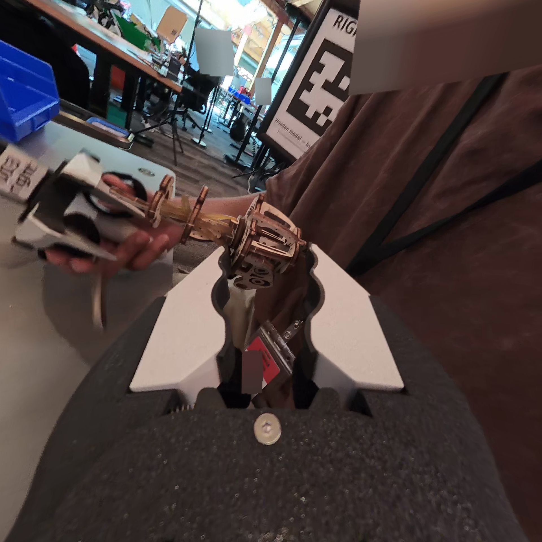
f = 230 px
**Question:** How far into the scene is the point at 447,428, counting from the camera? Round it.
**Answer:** 5 centimetres

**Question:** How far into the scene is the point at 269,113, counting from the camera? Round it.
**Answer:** 59 centimetres

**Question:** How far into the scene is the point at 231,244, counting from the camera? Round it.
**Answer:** 13 centimetres

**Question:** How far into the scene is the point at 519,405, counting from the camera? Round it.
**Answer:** 13 centimetres

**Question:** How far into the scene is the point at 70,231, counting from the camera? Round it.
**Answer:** 18 centimetres

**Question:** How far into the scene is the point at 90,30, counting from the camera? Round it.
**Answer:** 111 centimetres

